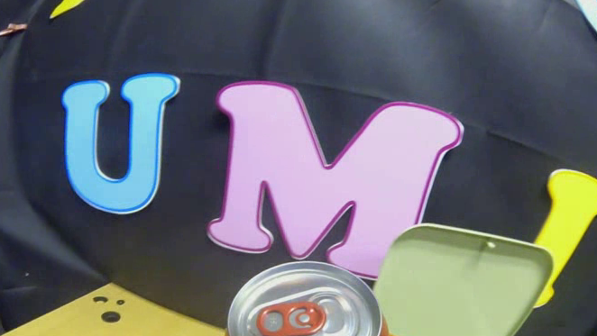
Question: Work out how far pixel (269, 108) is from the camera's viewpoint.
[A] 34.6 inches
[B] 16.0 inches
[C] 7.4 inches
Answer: B

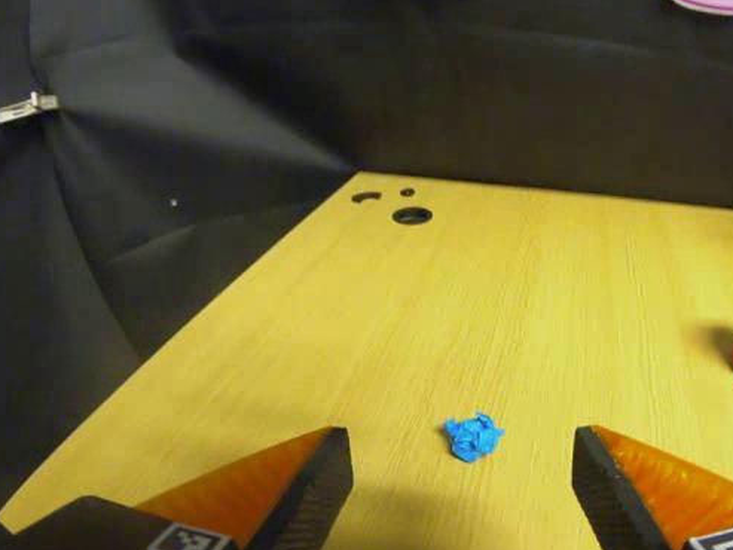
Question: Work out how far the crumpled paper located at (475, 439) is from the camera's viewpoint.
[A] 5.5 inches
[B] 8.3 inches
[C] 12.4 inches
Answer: C

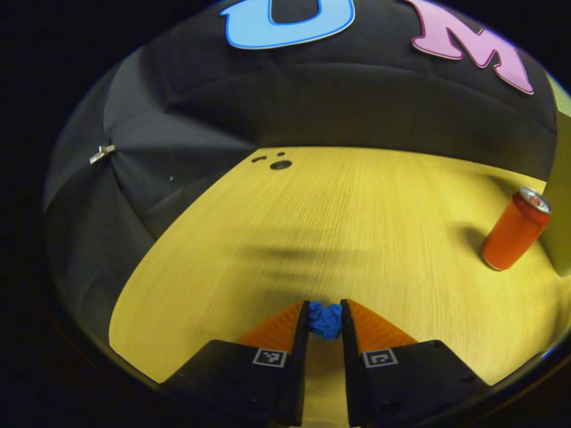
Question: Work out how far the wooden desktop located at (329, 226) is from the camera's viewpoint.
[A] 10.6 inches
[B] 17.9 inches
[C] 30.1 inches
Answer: A

